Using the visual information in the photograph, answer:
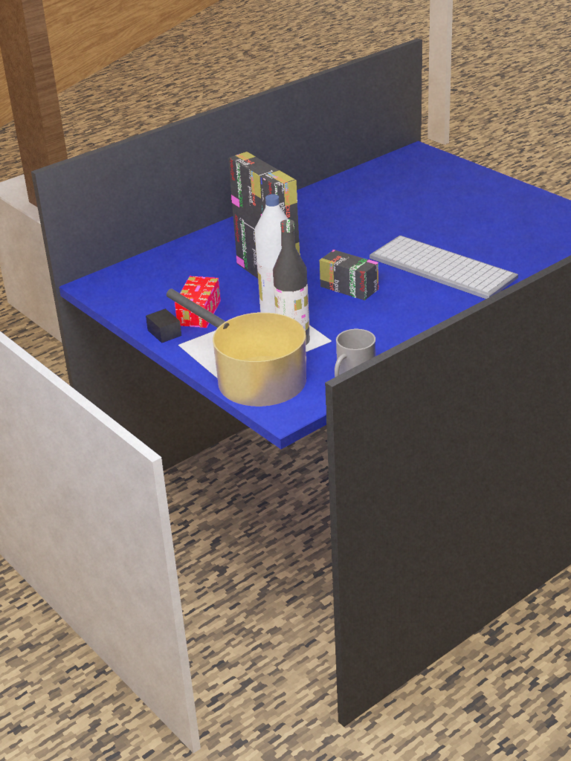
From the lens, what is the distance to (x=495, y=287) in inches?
115.24

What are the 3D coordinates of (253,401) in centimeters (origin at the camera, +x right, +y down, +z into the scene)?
(-6.7, 4.5, 258.1)

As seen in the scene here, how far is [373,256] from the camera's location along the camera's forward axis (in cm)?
309.2

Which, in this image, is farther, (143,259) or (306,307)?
(143,259)

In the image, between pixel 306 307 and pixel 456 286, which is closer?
pixel 306 307

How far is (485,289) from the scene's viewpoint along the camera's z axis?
291.5 centimetres

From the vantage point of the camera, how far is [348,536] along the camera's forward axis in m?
2.471

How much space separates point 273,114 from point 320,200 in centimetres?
27.7

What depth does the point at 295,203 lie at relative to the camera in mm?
2857

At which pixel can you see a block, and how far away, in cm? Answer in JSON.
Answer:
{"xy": [163, 325], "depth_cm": 280.2}

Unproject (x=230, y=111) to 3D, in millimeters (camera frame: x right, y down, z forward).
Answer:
(-144, -706, 3192)

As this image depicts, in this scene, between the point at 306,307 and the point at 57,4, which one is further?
the point at 57,4

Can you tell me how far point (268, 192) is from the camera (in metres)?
2.843

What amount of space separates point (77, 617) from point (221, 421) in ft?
2.837

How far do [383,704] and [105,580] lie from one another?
27.70 inches

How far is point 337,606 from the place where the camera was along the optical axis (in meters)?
2.560

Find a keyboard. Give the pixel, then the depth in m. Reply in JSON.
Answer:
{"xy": [444, 267], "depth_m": 3.015}

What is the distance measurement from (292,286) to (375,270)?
1.085 feet

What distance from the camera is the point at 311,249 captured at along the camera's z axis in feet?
10.382
